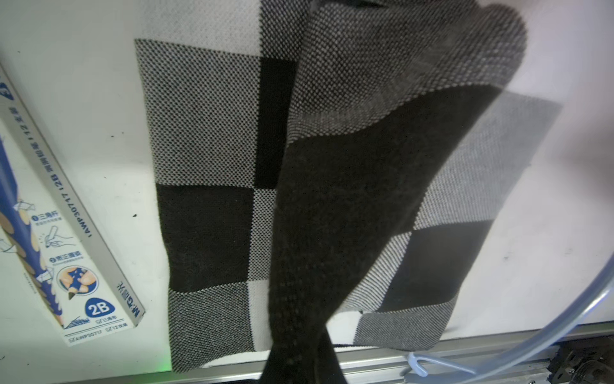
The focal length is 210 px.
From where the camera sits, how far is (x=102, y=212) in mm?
142

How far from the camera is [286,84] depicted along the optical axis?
0.116 meters

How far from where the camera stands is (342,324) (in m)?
0.172

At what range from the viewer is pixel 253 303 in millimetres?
170

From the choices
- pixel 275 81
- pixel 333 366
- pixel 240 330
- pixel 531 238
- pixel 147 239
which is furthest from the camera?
pixel 531 238

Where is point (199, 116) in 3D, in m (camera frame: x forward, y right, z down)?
(0.117, -0.057, -0.037)

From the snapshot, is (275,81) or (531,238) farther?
(531,238)

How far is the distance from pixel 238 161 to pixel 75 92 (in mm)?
95

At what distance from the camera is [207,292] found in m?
0.157

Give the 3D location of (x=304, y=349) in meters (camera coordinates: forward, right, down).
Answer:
(0.067, 0.000, 0.047)

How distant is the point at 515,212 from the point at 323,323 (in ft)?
0.747

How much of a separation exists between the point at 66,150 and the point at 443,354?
0.392 m

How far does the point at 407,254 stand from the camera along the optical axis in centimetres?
12.7

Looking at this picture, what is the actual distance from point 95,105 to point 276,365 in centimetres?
15.7

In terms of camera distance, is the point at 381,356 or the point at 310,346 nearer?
the point at 310,346

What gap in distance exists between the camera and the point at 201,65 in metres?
0.109

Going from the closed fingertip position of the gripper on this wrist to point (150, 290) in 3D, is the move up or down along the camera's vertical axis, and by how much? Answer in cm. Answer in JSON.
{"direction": "down", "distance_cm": 2.3}

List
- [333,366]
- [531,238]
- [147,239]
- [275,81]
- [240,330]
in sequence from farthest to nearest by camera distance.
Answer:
[531,238] → [240,330] → [147,239] → [275,81] → [333,366]

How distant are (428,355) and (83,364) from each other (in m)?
0.337

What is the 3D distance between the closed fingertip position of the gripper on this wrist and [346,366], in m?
0.196

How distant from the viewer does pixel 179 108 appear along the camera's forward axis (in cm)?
11.4

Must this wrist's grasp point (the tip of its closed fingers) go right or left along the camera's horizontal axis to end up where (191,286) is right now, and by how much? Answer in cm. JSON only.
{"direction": "left", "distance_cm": 8.0}

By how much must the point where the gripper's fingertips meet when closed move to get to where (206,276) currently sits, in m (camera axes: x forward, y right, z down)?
(0.057, -0.069, 0.007)

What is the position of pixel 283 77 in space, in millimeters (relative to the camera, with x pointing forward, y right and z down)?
(115, -10, -56)

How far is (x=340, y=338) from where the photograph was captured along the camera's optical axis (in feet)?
0.612

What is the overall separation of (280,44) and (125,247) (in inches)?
6.42

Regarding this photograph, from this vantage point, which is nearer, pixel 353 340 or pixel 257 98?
pixel 257 98
